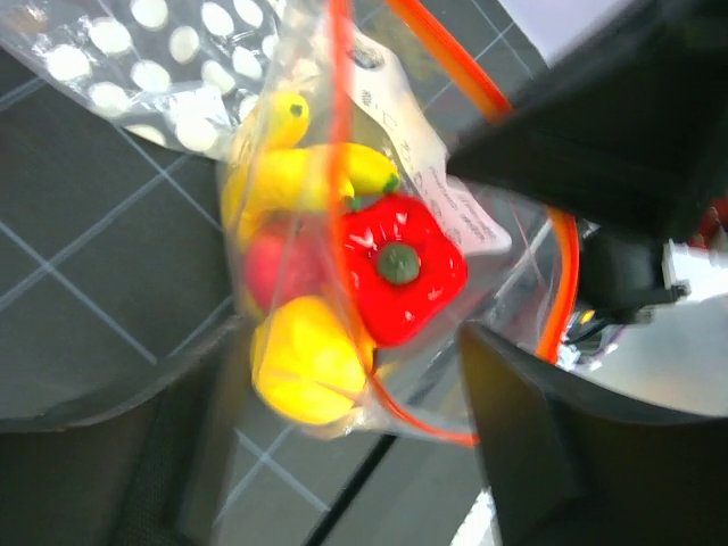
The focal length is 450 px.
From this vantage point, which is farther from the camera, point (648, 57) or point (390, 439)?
point (390, 439)

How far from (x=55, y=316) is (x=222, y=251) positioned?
0.415 ft

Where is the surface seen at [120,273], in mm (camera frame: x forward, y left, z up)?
(337, 186, 1)

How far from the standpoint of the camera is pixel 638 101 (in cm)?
12.4

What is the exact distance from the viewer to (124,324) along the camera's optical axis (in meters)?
0.333

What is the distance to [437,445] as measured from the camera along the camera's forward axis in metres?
0.418

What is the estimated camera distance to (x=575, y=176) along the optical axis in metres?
0.150

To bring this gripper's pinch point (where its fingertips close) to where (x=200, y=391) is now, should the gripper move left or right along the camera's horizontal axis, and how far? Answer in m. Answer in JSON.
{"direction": "left", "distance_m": 0.035}

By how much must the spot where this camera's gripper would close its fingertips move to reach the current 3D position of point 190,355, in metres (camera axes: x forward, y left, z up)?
(-0.039, 0.040, -0.002)

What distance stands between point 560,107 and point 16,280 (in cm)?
35.5

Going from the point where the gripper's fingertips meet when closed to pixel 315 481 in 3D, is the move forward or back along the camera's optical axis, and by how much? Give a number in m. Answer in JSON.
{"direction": "forward", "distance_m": 0.221}

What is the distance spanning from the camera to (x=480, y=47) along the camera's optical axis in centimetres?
52.4

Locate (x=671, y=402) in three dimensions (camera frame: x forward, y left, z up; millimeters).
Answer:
(557, -387, -160)

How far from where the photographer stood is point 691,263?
1.135 ft

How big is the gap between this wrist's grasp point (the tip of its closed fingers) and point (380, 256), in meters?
0.093

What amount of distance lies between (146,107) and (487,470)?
371 mm

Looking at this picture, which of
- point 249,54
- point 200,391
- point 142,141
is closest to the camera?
point 200,391

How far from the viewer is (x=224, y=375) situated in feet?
0.401

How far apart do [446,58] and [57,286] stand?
31.1 centimetres

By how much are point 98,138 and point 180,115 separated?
0.065 metres

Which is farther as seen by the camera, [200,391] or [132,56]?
[132,56]

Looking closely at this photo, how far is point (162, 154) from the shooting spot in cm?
36.2

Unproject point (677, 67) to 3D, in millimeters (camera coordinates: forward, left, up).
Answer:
(114, -81, 54)

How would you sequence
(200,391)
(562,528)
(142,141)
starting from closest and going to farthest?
(562,528) < (200,391) < (142,141)

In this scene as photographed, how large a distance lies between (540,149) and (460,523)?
383 millimetres

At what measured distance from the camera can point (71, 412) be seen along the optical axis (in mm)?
74
